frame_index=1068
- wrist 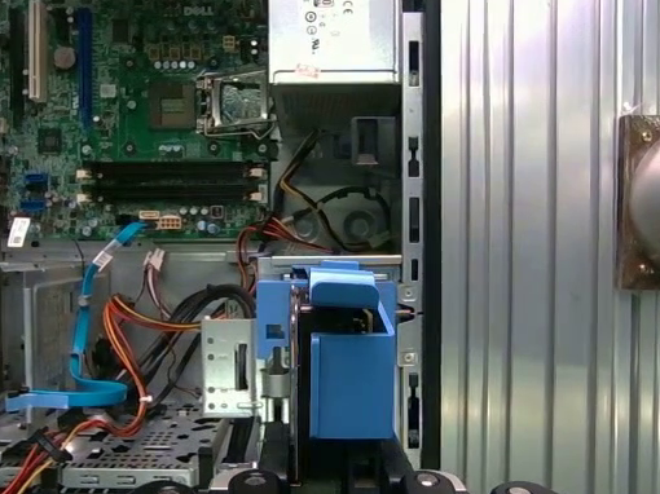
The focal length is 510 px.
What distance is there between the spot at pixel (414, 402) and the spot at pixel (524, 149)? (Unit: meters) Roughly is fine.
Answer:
Just about 0.28 m.
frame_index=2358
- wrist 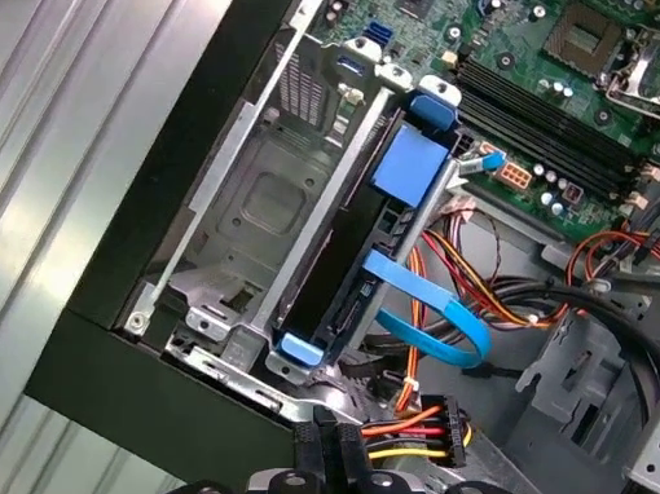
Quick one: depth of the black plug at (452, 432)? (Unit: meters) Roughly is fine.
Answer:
0.18 m or so.
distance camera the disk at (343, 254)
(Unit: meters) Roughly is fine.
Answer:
Roughly 0.20 m from the viewpoint.
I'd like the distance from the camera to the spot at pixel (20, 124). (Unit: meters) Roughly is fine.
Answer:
The spot at pixel (20, 124) sits about 0.34 m away.
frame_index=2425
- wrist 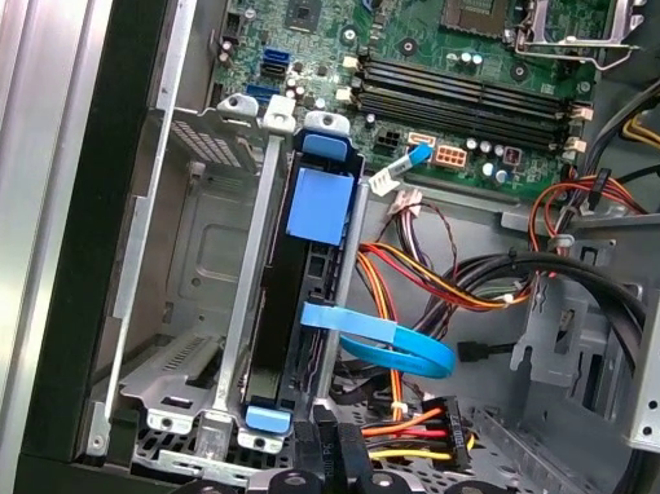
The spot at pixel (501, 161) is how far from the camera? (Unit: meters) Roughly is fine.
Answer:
I'd estimate 0.34 m.
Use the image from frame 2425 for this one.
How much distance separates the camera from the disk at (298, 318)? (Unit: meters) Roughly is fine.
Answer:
Close to 0.20 m.
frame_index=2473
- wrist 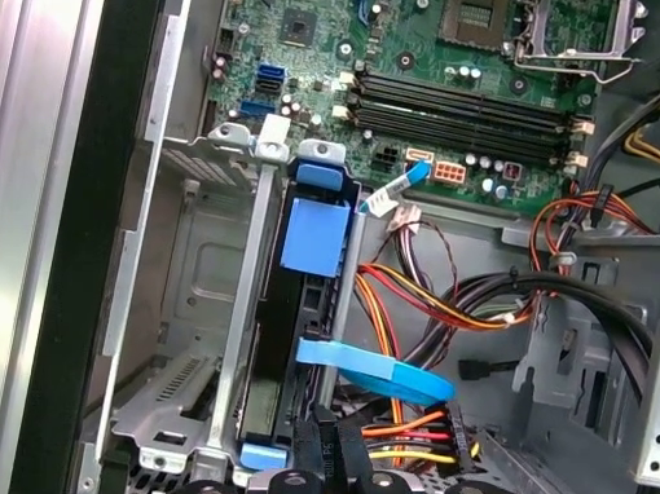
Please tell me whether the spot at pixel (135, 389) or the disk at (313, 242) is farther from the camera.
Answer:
The spot at pixel (135, 389) is the farther one.
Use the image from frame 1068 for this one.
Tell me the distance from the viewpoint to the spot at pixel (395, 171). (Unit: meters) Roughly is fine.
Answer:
About 0.31 m from the camera.
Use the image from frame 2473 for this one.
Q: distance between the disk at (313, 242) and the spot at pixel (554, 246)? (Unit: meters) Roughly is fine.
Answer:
They're about 0.19 m apart.
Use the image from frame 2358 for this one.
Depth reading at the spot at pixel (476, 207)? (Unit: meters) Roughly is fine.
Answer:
Estimated at 0.35 m.
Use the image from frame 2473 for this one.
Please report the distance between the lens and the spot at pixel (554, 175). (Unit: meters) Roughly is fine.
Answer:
It's about 0.34 m away.
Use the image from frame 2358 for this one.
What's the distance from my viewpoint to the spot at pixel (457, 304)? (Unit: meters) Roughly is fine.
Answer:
It's roughly 0.19 m from the lens.
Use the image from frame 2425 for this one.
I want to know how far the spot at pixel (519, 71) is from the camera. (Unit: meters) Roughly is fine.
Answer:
I'd say 0.34 m.
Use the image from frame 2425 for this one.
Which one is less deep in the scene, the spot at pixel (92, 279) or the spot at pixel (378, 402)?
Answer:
The spot at pixel (92, 279) sits closer.
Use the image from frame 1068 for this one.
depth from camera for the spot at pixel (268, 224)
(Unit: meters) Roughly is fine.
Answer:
About 0.41 m from the camera.
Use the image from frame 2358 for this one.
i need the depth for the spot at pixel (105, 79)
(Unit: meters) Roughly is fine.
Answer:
It's 0.35 m away.
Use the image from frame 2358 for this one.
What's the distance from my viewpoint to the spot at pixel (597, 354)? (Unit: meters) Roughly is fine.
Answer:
Depth: 0.31 m.
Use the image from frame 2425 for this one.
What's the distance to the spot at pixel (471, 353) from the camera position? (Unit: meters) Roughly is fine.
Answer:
I'd say 0.35 m.
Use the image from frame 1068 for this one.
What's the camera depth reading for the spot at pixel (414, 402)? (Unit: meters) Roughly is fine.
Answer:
Its depth is about 0.30 m.
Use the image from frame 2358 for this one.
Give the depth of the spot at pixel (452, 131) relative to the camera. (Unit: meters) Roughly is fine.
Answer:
Maybe 0.21 m.
